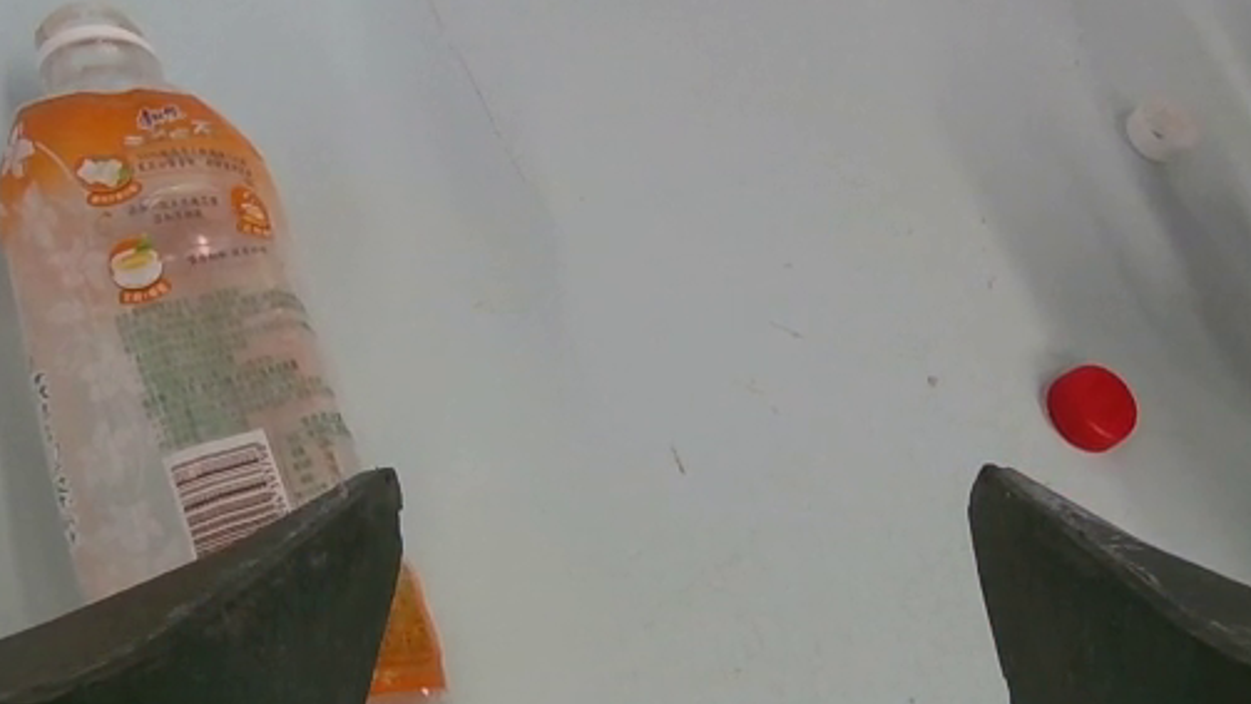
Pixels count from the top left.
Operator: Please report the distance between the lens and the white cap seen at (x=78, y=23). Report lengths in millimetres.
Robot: Approximately 266mm.
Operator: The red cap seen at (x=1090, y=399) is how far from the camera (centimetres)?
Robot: Approximately 35.7cm.
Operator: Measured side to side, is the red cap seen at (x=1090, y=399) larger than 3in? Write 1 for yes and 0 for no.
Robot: 0
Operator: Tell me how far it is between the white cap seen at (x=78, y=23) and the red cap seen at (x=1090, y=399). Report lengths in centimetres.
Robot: Approximately 34.6cm.
